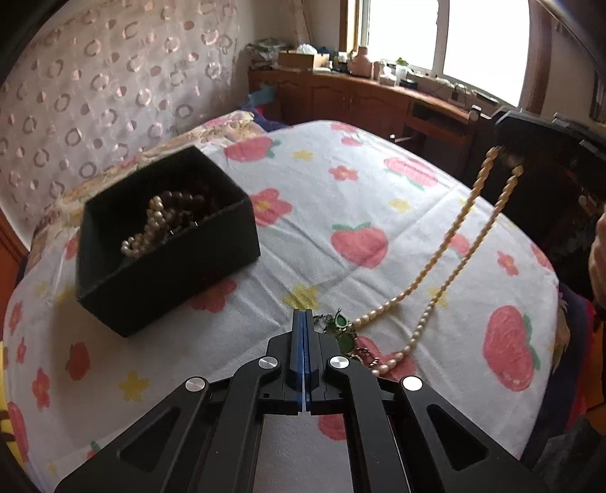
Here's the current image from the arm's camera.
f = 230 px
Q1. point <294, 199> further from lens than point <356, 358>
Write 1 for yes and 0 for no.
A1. 1

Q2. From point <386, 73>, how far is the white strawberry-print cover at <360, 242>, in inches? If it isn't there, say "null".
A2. 58.4 inches

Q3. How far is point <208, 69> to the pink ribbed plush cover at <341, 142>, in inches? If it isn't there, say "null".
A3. null

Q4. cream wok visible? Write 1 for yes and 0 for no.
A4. 0

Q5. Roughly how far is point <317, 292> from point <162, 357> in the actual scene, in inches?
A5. 4.6 inches

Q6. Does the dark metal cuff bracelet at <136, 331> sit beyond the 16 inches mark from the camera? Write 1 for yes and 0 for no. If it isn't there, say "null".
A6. null

